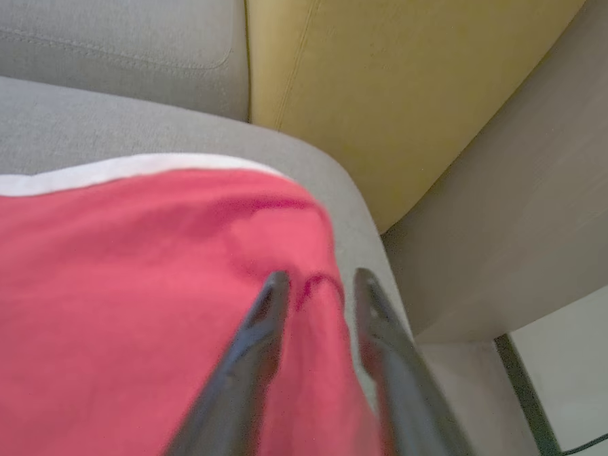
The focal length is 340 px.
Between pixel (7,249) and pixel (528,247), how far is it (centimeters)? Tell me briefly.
51.5 cm or so.
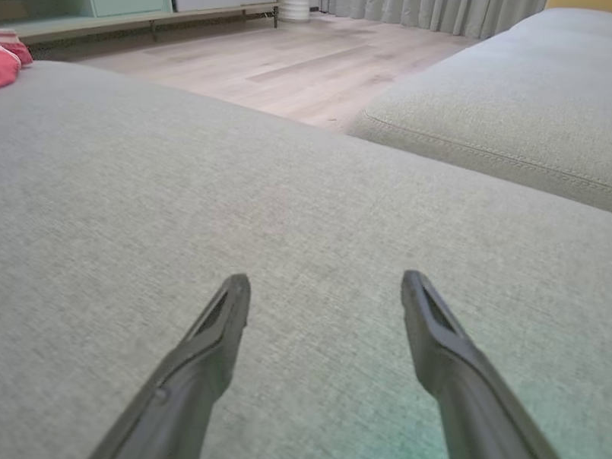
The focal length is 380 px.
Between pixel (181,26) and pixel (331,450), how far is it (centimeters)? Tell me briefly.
310.6 cm or so.
